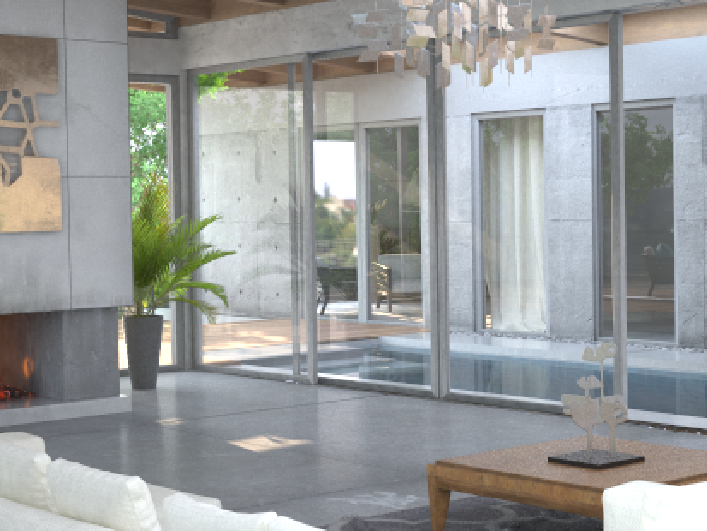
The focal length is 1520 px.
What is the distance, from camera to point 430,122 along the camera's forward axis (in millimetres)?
11473

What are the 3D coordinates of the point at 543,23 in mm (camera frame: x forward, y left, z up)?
(6009, -758, 966)

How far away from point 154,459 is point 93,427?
1.54 metres

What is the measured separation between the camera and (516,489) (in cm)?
624

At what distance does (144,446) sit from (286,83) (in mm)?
4218

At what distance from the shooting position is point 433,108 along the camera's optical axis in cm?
1145

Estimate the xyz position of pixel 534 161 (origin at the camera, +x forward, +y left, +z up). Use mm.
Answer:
(10648, -1281, 731)

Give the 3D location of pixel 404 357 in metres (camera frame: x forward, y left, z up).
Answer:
(11.83, -0.40, -0.71)

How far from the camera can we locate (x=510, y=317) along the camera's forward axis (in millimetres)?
10895

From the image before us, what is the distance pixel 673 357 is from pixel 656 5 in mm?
5153

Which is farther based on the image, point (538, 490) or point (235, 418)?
point (235, 418)

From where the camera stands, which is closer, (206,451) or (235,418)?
(206,451)

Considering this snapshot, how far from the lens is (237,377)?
1327 cm

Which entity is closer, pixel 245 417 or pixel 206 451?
pixel 206 451

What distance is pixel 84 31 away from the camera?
10.9 metres

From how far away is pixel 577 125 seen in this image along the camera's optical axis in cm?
1031

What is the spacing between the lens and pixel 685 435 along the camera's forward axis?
942 centimetres

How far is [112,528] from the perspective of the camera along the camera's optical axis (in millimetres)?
4639

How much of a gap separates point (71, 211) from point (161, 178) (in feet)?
9.83

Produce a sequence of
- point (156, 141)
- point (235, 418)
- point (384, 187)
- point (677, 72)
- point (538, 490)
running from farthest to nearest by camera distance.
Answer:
point (677, 72) > point (156, 141) > point (384, 187) > point (235, 418) > point (538, 490)

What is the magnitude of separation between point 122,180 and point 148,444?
2342 mm

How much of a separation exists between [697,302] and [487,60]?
370 inches

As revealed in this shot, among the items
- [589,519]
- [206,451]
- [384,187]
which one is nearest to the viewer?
[589,519]
